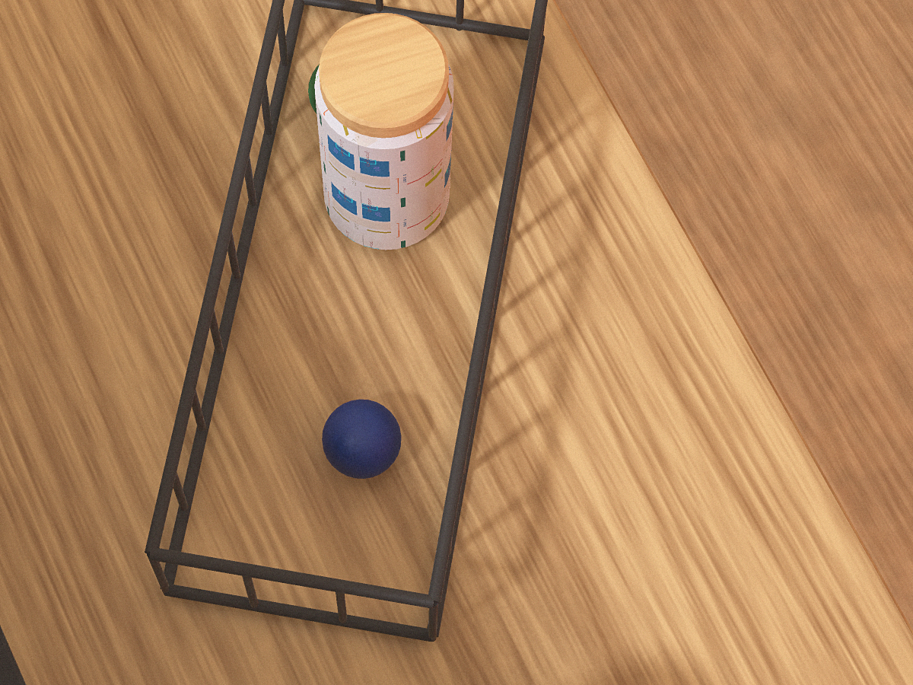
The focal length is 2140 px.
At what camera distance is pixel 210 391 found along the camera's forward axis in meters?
1.176

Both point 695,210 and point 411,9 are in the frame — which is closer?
point 411,9

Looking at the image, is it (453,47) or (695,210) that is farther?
(695,210)

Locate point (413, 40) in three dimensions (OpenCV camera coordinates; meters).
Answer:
(-0.022, -0.154, 1.093)

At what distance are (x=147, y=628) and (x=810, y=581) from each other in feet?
1.168

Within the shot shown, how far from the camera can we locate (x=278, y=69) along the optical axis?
1.251m

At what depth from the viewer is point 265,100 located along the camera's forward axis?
1.195m

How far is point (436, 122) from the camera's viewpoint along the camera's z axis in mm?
1097

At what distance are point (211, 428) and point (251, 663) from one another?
0.134 metres

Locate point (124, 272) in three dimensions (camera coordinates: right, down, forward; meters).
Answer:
(-0.188, -0.039, 1.209)

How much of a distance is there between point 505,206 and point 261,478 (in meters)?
0.199

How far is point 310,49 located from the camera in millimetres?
1263

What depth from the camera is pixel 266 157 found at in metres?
1.229

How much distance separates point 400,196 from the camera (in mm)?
1148

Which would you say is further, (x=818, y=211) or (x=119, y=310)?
(x=818, y=211)

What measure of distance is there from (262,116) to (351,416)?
0.211 metres

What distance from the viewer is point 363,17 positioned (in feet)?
3.598

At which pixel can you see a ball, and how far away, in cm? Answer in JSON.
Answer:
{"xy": [361, 438], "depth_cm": 113.3}
